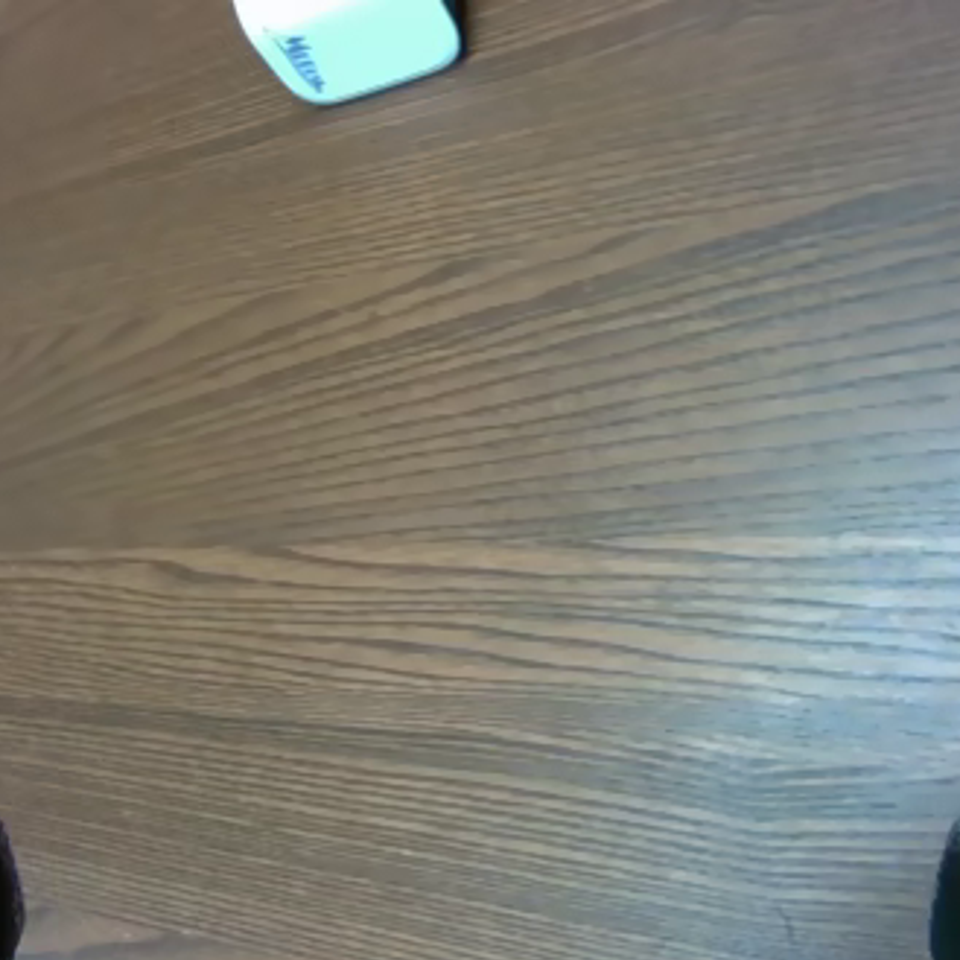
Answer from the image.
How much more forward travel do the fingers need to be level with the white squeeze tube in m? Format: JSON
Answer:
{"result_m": 0.385}
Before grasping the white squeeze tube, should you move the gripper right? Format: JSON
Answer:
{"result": false}
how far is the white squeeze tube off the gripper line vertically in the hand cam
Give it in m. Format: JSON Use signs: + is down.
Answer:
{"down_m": -0.088}
